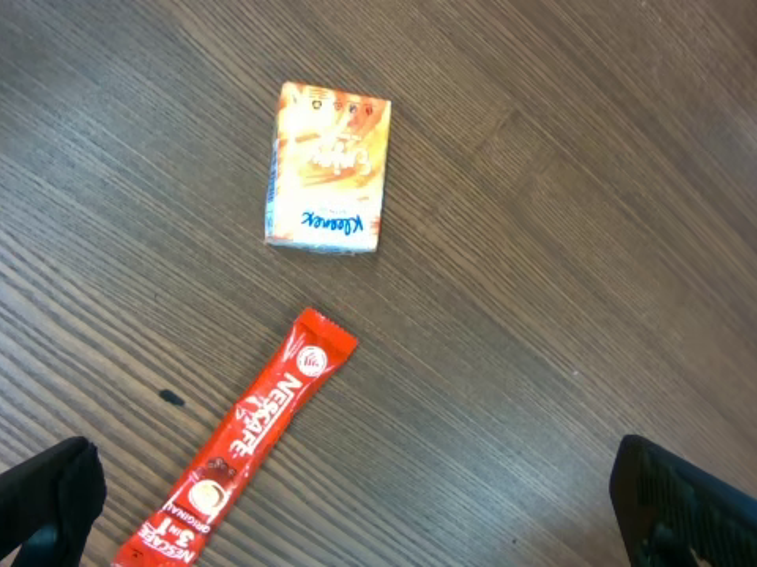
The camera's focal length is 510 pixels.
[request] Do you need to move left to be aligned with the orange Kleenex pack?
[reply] Yes
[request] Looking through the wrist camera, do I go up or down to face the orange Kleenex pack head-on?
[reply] Up
